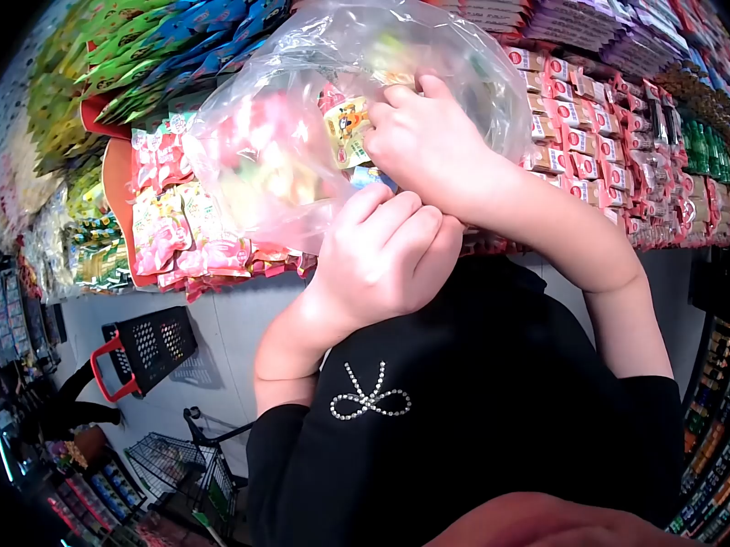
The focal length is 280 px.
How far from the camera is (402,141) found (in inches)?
6.13

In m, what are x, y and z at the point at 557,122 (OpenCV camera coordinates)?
(0.223, -0.182, 0.237)

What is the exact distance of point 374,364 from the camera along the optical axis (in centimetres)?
21.2

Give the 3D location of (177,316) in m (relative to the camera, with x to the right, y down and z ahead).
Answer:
(-1.202, 0.260, 1.480)

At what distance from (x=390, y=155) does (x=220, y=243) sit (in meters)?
0.233

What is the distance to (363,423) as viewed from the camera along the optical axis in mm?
181

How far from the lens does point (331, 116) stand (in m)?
0.259

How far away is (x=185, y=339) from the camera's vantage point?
1.477m

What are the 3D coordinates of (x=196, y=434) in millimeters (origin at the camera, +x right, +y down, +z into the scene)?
(-1208, 1104, 1458)

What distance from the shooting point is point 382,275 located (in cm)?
14.1

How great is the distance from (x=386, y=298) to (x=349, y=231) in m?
0.042

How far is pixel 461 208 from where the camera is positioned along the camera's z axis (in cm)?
16.2

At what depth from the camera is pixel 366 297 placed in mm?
151

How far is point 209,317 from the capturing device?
1.564 meters
